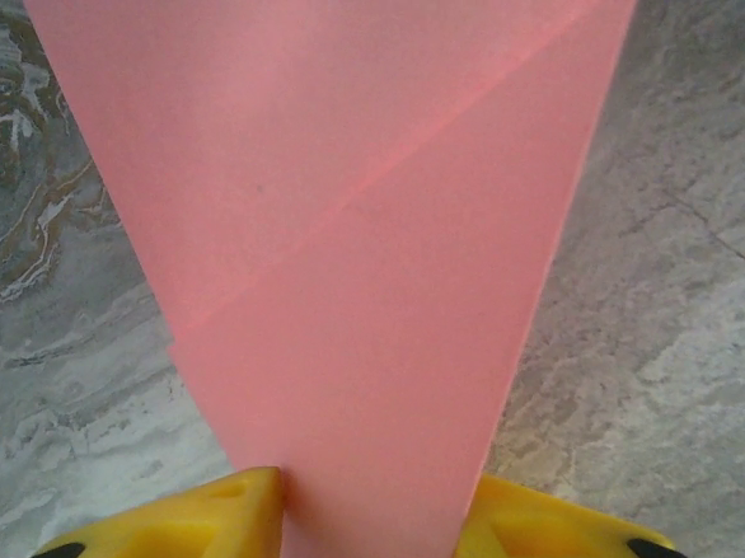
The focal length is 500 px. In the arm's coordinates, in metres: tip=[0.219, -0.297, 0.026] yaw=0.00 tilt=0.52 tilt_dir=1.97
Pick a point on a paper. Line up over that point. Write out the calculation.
Paper: pixel (340, 178)
Spot straight below the gripper: (351, 493)
Gap right in the image ≈ -0.002 m
Gap up in the image ≈ 0.060 m
Image right, in the arm's axes = (cos(yaw), sin(yaw)) = (cos(0.00), sin(0.00)) = (1.000, 0.000)
Image up, in the arm's axes = (-sin(yaw), cos(yaw)) = (0.000, 1.000)
Move = gap right * image right + gap up * image up = -0.002 * (1.000, 0.000) + 0.060 * (0.000, 1.000) = (-0.002, 0.060) m
Goal = tip + move = (0.219, -0.297) + (-0.002, 0.060) = (0.217, -0.237) m
Distance to move = sqrt((-0.002)^2 + 0.060^2) = 0.060 m
Lined up to begin with (within 0.02 m)? 0.060 >= 0.02, so no
